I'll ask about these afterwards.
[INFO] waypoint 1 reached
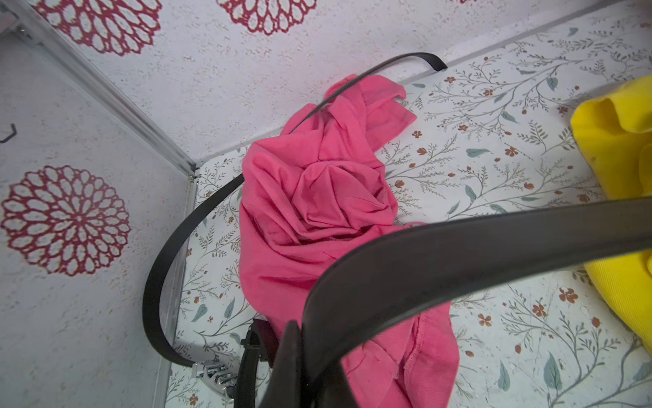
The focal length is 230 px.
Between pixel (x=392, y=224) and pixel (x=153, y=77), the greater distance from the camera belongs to pixel (x=153, y=77).
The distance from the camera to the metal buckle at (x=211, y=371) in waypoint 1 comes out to 0.350 m.
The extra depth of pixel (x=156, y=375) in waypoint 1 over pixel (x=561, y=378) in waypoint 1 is 0.183 m.
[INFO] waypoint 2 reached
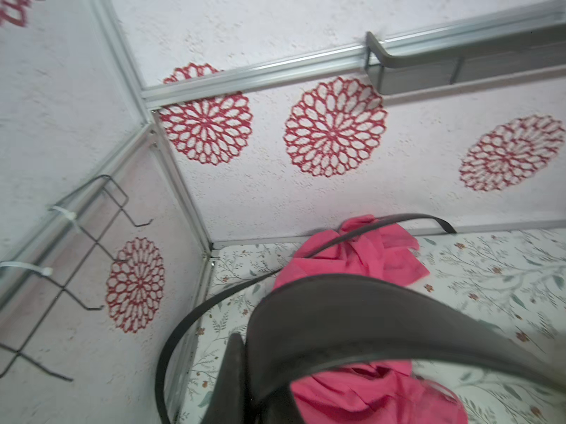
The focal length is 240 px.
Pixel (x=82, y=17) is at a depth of 0.337 m.
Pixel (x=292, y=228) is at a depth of 0.719 m.
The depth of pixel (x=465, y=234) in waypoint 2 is 0.634 m.
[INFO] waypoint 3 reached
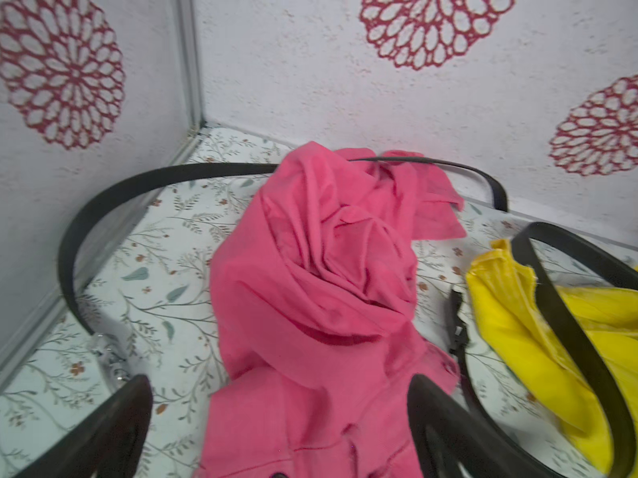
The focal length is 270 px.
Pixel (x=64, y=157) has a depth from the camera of 0.300 m.
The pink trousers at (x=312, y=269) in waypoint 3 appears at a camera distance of 0.326 m.
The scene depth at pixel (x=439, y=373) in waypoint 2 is 0.445 m.
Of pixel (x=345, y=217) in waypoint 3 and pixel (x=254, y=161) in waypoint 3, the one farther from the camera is pixel (x=254, y=161) in waypoint 3.
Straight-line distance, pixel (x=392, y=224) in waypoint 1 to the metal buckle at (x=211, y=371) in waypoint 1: 0.345 m.
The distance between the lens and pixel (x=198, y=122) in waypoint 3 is 0.561 m.
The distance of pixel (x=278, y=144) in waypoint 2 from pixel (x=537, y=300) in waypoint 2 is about 0.576 m.
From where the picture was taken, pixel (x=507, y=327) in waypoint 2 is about 0.484 m away.
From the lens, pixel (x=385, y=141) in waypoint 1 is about 0.431 m away.
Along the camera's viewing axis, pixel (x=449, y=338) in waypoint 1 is 0.258 m out.
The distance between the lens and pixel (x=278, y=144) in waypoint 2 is 0.547 m.
